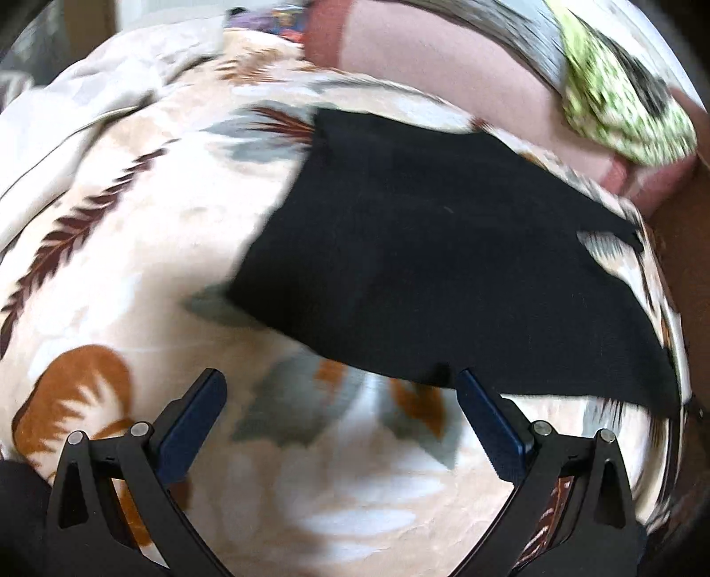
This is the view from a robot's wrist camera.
> Please tell me the depth of the leaf-print blanket seen at (133, 275) as seen from the camera. Say it as you would aloud.
twelve centimetres
> How far away does the black pants seen at (435, 249) sit from the point where this was shot? Say it as you would aloud.
fifteen centimetres
> Would you say the spot at pixel (190, 262) lies more than 6.4 centimetres from where the camera is? (Y/N)
Y
